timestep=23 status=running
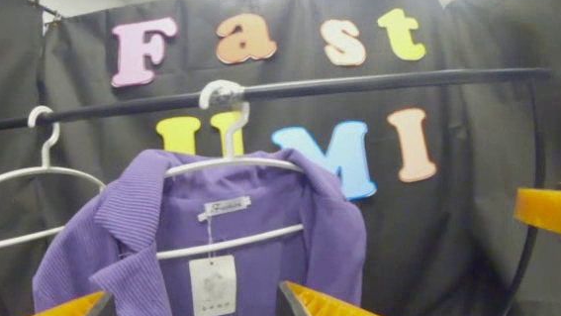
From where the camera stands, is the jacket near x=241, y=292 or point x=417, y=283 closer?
jacket near x=241, y=292
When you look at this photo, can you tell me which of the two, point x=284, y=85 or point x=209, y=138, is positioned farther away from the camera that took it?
point x=209, y=138
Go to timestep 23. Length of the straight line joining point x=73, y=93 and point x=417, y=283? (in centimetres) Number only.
172.1
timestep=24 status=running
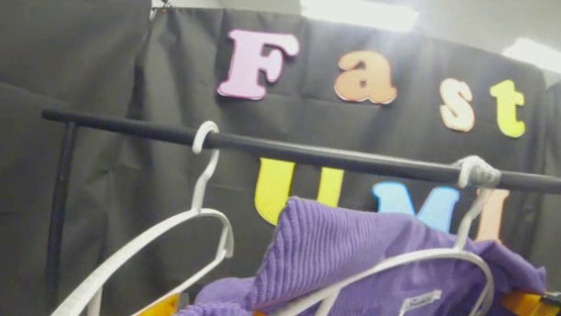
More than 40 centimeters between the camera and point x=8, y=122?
yes
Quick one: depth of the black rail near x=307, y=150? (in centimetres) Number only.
32.1
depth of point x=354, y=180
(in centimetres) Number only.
108.9
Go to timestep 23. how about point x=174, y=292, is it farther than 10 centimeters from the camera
yes
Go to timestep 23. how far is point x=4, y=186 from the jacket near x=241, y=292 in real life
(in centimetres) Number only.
97.2
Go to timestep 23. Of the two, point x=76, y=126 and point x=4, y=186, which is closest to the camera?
point x=4, y=186
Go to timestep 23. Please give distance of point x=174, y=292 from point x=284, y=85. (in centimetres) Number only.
27.7
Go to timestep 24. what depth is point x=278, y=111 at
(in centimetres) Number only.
114.2
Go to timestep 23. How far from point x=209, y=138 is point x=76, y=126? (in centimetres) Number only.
52.7
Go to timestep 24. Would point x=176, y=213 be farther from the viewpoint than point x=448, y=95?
no
